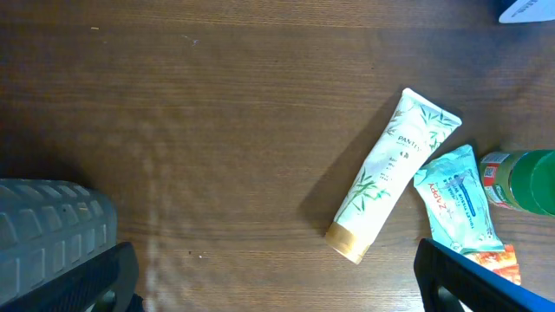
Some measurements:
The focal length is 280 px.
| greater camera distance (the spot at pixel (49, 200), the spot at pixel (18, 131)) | spot at pixel (18, 131) |
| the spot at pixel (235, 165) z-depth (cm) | 35.1 |
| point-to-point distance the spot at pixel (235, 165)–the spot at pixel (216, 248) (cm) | 10.6 |
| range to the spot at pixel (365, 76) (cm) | 35.5 |
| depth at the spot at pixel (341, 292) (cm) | 34.8 |
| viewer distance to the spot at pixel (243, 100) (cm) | 35.3 |
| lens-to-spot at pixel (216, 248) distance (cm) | 34.8 |
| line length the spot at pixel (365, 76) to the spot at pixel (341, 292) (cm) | 27.2 |
